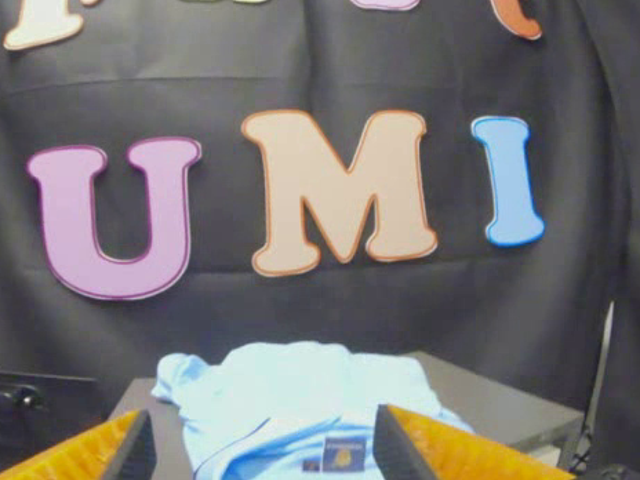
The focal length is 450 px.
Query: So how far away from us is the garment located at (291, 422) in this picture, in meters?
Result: around 0.270 m
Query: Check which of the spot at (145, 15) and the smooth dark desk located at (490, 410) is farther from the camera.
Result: the spot at (145, 15)
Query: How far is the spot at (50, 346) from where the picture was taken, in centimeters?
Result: around 66.4 cm
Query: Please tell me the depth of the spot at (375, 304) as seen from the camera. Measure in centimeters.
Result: around 75.4 cm
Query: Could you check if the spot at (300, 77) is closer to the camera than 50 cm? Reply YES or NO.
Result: NO
